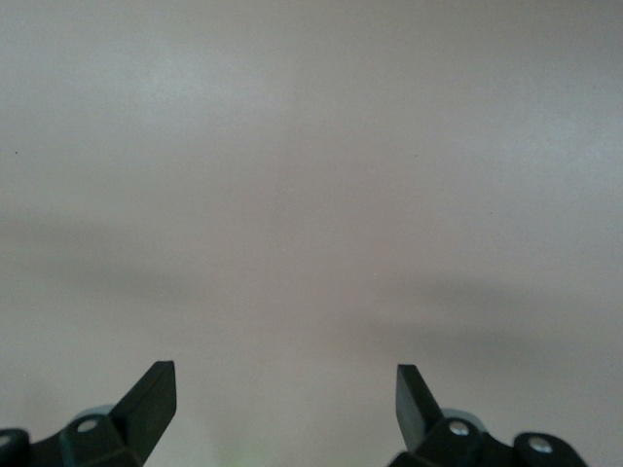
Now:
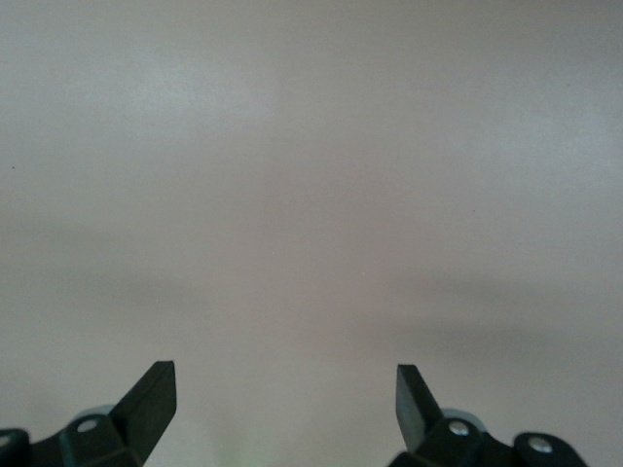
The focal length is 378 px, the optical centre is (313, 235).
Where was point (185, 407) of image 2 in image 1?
[185, 406]
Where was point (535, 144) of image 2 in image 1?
[557, 147]
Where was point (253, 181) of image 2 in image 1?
[265, 175]
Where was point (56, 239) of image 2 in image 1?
[58, 228]
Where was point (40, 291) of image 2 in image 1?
[39, 281]
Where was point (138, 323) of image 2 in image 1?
[140, 318]
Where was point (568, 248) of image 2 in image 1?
[585, 255]
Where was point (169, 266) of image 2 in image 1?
[175, 259]
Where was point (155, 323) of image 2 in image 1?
[158, 318]
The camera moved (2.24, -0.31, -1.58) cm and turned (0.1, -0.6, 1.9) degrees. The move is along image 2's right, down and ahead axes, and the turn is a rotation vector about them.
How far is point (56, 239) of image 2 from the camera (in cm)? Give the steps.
In image 1: (58, 228)
Lens distortion: small
With the camera's turn undone = (58, 228) rotated by (-0.1, 0.6, -1.9) degrees = (64, 237)
Shift in x = 64 - 56 = 8 px, too small to triangulate
Depth ≈ 57.0 cm
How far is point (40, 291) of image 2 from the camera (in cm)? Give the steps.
In image 1: (39, 281)
Lens distortion: small
With the camera's turn undone = (39, 281) rotated by (-0.1, 0.6, -1.9) degrees = (47, 290)
Shift in x = 47 - 40 = 7 px, too small to triangulate
Depth ≈ 58.7 cm
